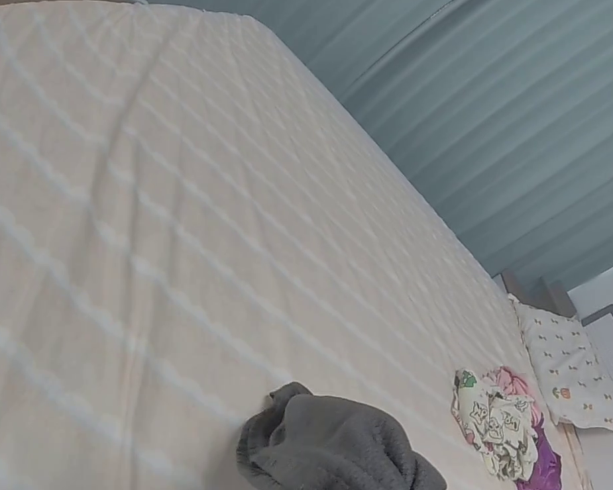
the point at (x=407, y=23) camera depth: 1.356 metres
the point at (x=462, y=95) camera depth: 1.429 metres
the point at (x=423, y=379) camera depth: 0.566 metres
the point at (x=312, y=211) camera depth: 0.662 metres
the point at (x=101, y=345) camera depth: 0.281 metres
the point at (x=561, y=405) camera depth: 0.908 metres
